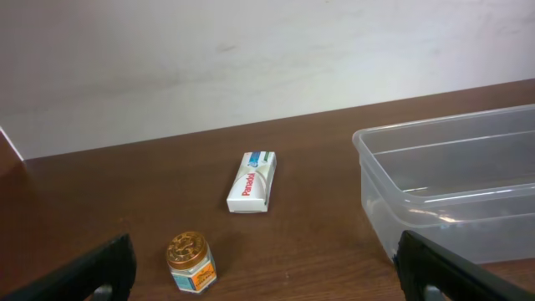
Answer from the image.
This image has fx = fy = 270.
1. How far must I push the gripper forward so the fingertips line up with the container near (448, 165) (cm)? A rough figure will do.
~23 cm
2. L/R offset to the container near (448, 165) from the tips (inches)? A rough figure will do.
9 in to the right
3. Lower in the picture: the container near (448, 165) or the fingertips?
the fingertips
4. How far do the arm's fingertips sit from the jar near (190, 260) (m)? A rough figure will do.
~0.18 m
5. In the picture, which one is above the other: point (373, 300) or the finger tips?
the finger tips
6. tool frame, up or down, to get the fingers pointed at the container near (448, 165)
down
